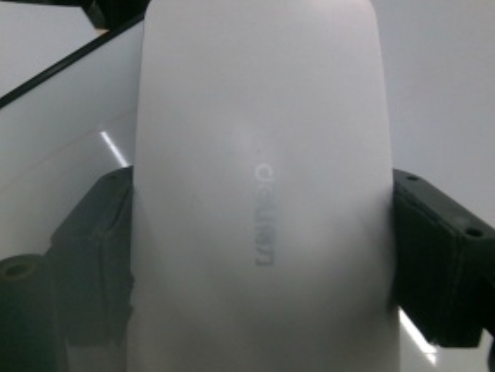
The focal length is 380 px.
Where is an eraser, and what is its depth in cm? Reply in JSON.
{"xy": [263, 161], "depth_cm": 8.6}
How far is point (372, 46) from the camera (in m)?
0.09
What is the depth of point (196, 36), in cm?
9.5
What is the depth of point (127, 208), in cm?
8.2
